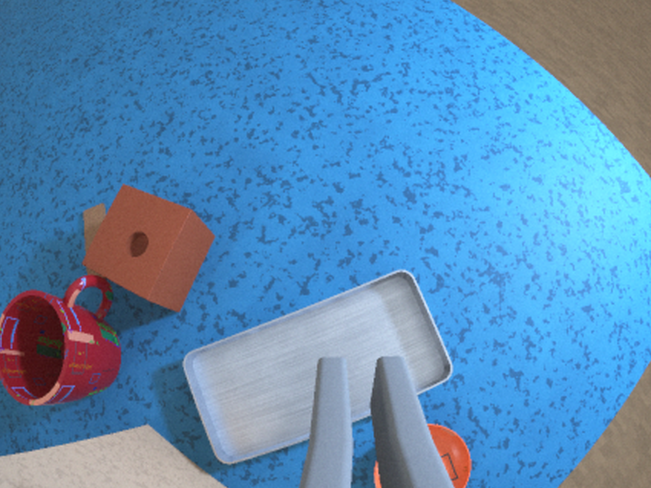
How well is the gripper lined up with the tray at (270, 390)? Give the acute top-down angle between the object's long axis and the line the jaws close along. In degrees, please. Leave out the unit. 22
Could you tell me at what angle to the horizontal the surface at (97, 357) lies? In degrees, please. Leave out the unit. 86
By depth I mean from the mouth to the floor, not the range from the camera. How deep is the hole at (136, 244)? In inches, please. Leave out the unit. 0.4
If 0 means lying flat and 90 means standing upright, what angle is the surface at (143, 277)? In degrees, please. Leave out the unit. 0
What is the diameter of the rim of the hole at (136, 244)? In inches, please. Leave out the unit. 0.8
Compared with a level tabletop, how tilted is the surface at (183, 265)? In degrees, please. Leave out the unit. 90
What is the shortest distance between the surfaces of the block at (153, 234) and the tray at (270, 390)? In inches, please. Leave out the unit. 1.6
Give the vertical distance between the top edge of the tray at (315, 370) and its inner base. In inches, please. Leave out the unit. 0.7
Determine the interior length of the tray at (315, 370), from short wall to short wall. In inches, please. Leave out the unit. 7.8
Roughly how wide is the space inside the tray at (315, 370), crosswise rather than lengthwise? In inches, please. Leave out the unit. 3.7
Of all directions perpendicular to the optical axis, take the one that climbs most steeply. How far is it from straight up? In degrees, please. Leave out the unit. 71
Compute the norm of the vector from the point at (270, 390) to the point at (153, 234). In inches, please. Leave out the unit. 6.2
